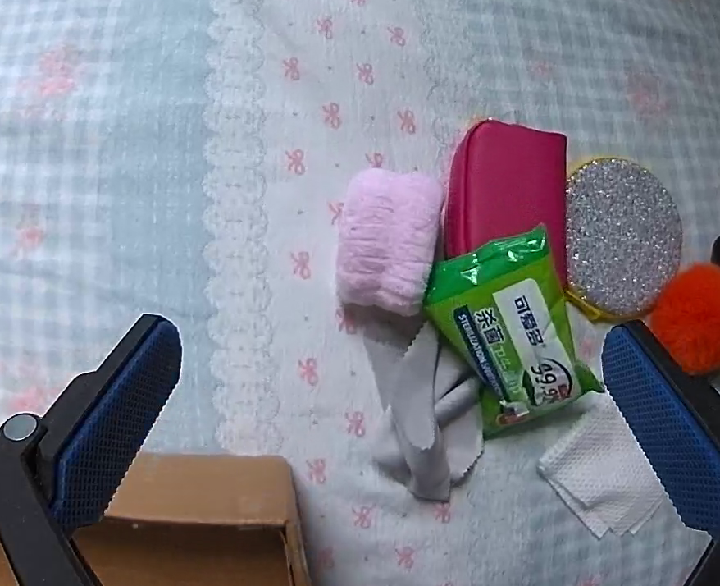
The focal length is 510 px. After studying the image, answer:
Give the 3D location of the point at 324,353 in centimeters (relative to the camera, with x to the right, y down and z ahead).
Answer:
(-2.1, 3.5, 29.3)

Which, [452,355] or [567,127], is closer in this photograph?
[452,355]

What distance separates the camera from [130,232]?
0.281 m

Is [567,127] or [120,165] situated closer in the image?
[120,165]

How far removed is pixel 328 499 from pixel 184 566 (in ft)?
0.335

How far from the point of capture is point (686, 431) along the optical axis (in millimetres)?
75

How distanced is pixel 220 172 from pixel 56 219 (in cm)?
11.2

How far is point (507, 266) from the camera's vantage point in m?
0.252

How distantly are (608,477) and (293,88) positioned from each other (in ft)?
1.093

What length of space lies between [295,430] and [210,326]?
0.077 meters

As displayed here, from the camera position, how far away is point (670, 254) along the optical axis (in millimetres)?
305

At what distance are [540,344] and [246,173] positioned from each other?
7.62 inches

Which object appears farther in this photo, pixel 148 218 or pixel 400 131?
pixel 400 131

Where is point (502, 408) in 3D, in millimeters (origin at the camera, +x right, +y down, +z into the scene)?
(77, 67, 271)

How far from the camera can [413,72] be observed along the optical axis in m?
0.307

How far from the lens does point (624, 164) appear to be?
12.02 inches

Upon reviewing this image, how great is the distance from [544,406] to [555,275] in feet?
0.250

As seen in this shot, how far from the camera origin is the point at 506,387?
0.869 ft

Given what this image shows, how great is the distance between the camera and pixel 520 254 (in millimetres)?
250

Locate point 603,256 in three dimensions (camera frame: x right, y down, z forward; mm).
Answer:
(156, -18, 298)

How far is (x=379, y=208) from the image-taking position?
0.260m
